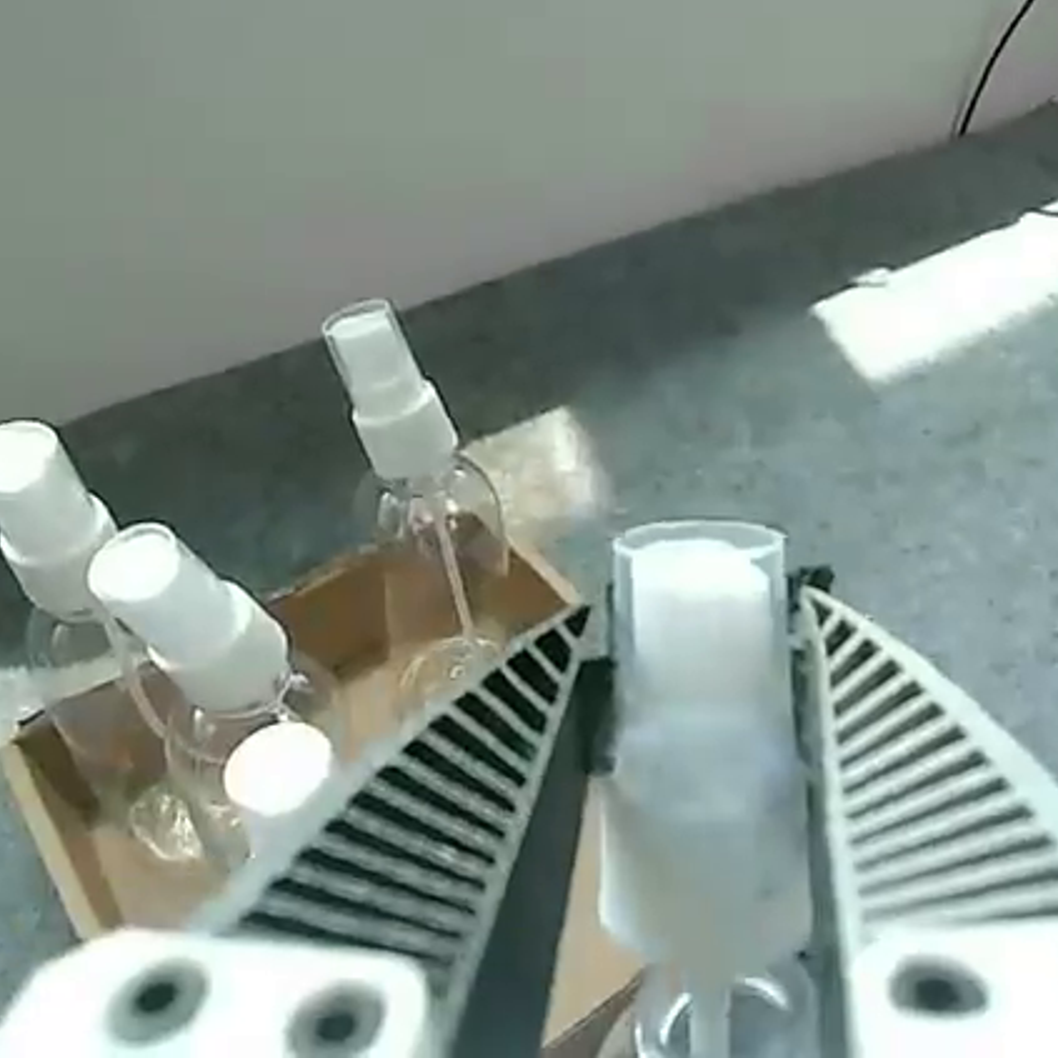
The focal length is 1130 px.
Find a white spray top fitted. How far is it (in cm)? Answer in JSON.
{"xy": [401, 418], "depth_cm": 27.8}
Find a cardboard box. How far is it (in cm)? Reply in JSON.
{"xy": [311, 614], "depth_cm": 35.1}
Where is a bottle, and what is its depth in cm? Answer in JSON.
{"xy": [96, 684], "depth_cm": 27.0}
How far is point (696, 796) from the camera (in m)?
0.12
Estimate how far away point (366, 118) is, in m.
0.46
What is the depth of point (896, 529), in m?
0.43
